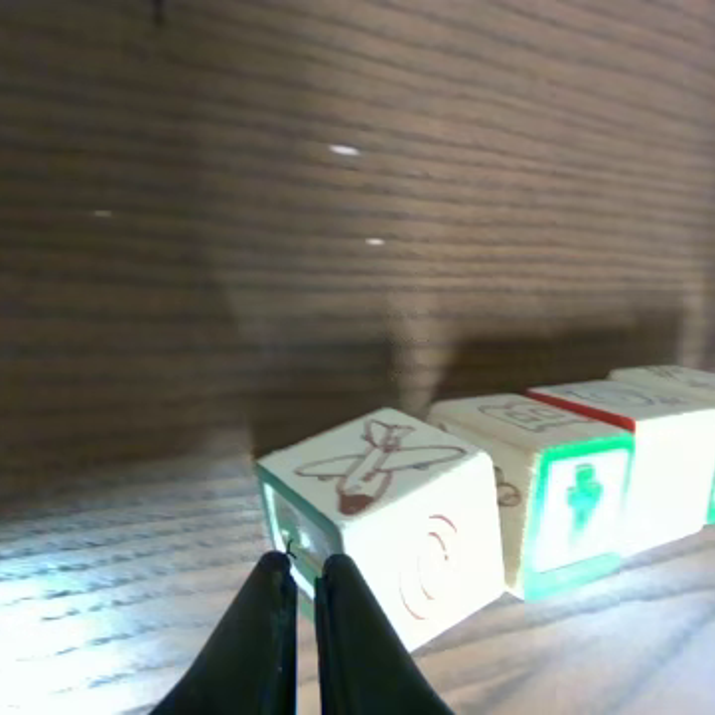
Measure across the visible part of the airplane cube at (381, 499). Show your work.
Actual size: about 3.9 cm
Edges: (350, 423), (436, 635)
Size in the image = sqrt((436 - 350)^2 + (635 - 423)^2) = 229 px
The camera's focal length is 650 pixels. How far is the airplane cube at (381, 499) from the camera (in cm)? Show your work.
Distance = focal length * actual size / size in the image = 650 * 3.9 / 229 = 11.1 cm
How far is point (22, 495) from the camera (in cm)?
10.0
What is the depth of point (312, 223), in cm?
11.6
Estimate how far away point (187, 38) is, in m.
0.10
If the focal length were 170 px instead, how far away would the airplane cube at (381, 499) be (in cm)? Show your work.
Distance = focal length * actual size / size in the image = 170 * 3.9 / 229 = 2.9 cm
